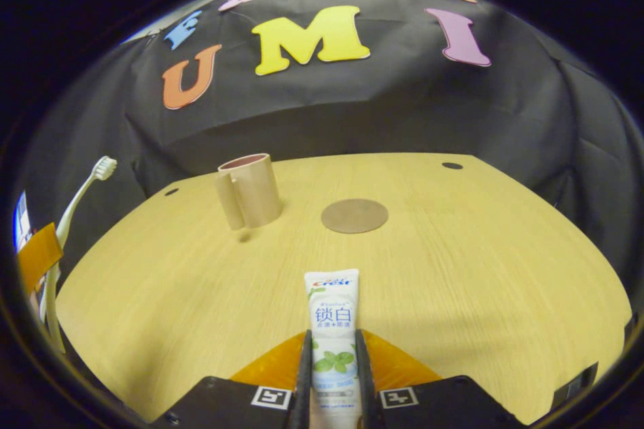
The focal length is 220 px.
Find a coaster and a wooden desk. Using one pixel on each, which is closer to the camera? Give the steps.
Coaster: pixel (354, 215), depth ≈ 31.6 cm
Wooden desk: pixel (479, 270), depth ≈ 19.3 cm
Depths: 19.3 < 31.6
Closer: wooden desk
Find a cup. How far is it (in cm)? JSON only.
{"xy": [248, 189], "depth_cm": 27.8}
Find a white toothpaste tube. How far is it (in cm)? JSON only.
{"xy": [332, 325], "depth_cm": 13.1}
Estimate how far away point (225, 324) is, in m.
0.17
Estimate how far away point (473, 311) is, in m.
0.15
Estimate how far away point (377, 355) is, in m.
0.10
